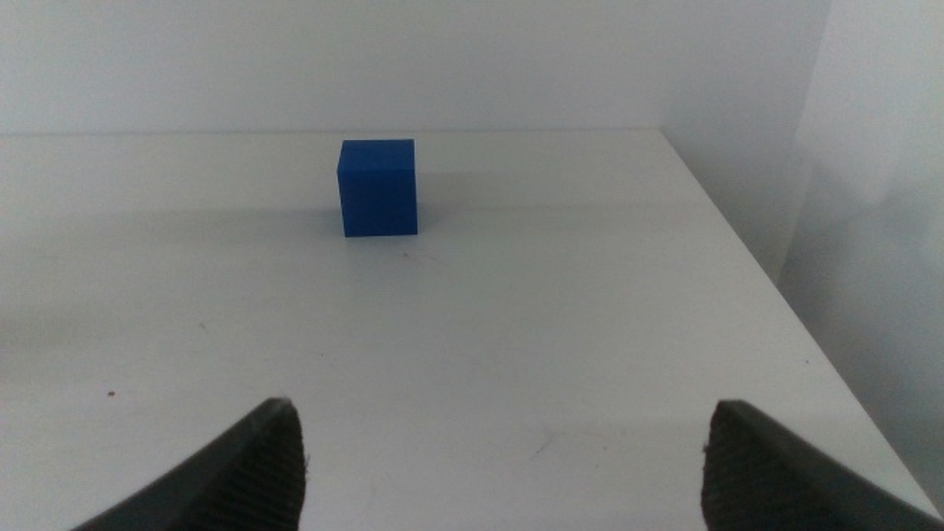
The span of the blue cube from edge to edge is 0.050 metres.
